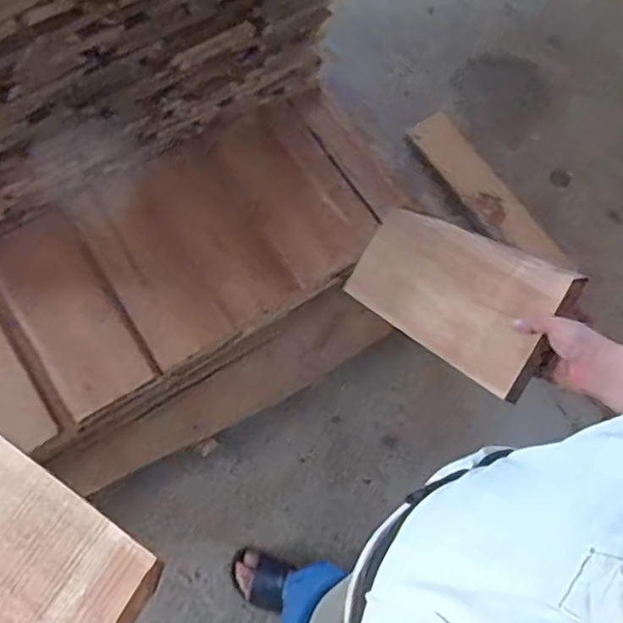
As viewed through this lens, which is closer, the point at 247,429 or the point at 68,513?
the point at 68,513

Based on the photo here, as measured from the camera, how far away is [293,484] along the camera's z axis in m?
1.511

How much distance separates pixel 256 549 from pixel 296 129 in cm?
101.1

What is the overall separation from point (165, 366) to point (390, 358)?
53.2 centimetres

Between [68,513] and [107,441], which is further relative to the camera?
[107,441]

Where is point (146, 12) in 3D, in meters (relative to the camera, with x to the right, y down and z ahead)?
(-0.307, -0.555, 1.165)

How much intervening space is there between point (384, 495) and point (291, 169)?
2.714 feet

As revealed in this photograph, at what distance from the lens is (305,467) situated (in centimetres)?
152.6

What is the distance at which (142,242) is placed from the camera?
56.25 inches

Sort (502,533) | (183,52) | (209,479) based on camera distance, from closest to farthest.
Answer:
(502,533) < (183,52) < (209,479)

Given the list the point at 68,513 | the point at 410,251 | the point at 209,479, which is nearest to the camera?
the point at 68,513

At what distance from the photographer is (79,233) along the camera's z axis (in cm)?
140.3

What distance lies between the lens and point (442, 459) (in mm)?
1526

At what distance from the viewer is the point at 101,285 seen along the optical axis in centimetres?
140.5

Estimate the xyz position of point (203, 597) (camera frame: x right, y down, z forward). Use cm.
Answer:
(-24.4, 64.5, 141.9)

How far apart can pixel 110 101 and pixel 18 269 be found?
416mm

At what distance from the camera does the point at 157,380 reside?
4.652 feet

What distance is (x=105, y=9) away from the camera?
3.637ft

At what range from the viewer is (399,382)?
5.016ft

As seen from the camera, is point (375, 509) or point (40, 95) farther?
point (375, 509)

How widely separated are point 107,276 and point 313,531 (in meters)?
0.761

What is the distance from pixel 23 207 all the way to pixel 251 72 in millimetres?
602

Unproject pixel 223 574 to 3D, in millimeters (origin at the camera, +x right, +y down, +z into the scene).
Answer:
(-201, 596, 1425)
